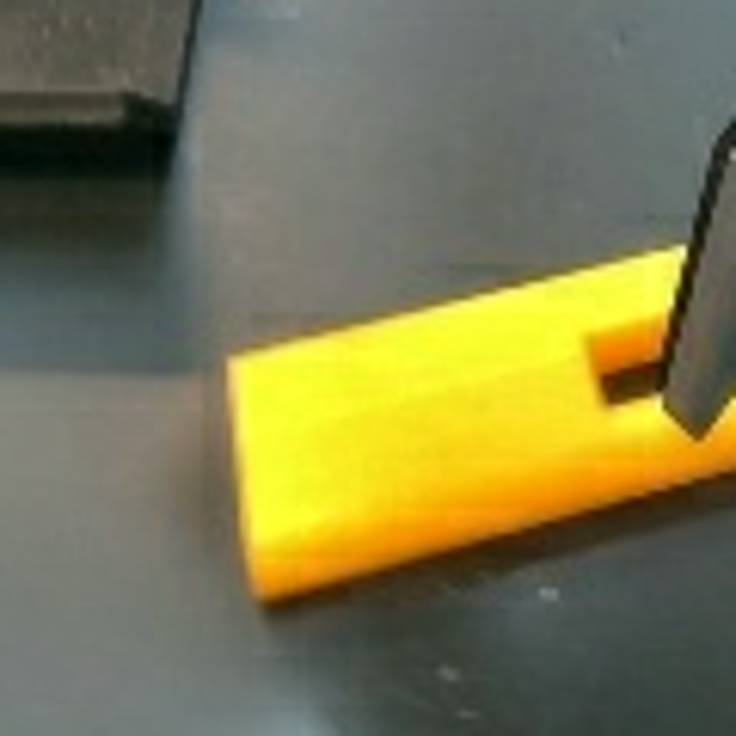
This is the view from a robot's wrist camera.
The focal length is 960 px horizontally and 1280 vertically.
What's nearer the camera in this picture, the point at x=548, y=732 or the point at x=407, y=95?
I'd say the point at x=548, y=732.
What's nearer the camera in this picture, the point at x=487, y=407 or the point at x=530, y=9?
I'd say the point at x=487, y=407.
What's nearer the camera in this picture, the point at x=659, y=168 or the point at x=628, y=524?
I'd say the point at x=628, y=524.
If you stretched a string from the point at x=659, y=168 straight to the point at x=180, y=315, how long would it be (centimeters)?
My estimate is 12.2 cm.
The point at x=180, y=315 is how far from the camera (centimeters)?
I'd estimate 23.0 cm.
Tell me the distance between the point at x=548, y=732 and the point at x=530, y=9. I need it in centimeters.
~15.1 cm
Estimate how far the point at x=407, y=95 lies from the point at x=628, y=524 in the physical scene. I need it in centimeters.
10.5 cm
